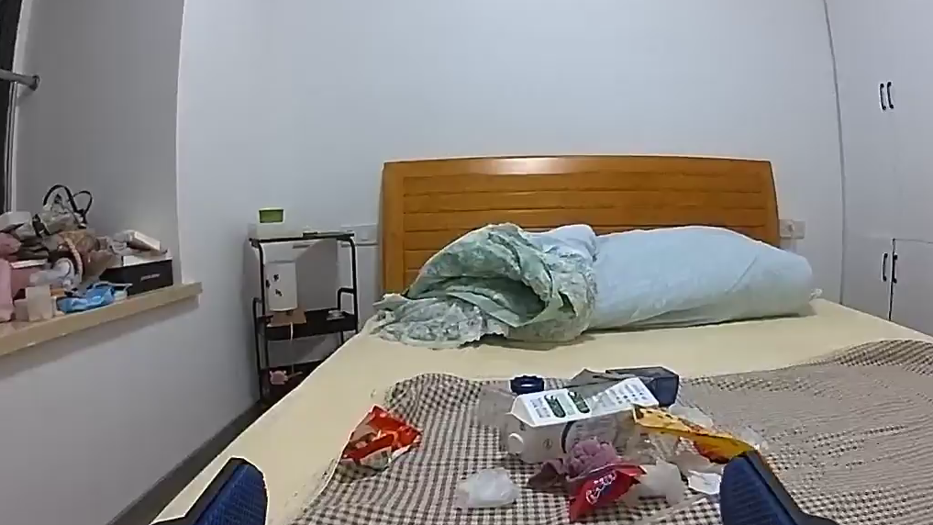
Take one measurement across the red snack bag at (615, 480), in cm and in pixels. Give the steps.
Real size ≈ 8.6 cm
Opposite edges: (570, 502), (641, 468)
Apparent size = √((641 − 570)² + (502 − 468)²) = 79 px
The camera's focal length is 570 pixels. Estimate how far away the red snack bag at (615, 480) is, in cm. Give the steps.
Depth = focal length × real size ÷ apparent size = 570 × 8.6 ÷ 79 = 62.1 cm
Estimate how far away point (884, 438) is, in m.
0.726
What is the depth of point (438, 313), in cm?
154.6
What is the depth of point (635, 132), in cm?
235.3
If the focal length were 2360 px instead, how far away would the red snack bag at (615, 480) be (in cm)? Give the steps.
Depth = focal length × real size ÷ apparent size = 2360 × 8.6 ÷ 79 = 256.9 cm
